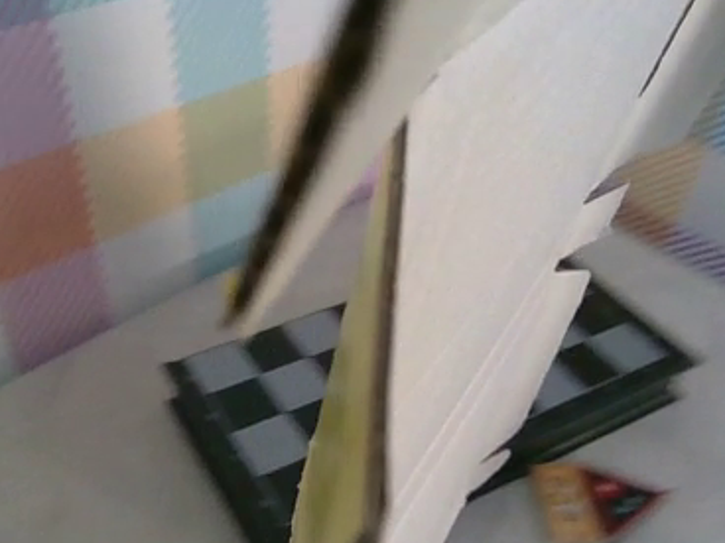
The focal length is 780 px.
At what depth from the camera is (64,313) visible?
599 mm

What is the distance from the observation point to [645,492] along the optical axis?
537mm

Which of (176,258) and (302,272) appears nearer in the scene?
(176,258)

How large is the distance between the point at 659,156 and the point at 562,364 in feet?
1.141

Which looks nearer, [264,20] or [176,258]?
[264,20]

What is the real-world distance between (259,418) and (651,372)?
0.949 ft

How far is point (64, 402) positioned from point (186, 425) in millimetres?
99

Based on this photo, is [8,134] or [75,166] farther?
[75,166]

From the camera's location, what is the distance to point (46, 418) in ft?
1.797

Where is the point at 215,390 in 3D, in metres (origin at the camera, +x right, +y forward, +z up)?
(-0.103, 0.531, -0.083)

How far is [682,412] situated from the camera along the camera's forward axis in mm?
609

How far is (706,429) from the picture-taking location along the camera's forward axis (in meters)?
0.598

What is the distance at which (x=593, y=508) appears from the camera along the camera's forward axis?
523 millimetres

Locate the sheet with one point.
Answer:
(497, 262)

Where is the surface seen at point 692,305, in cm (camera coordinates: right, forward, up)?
(29.2, 71.5, -3.2)

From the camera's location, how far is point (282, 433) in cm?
50.5

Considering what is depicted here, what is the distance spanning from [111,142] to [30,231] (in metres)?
0.087

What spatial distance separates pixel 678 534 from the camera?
520mm
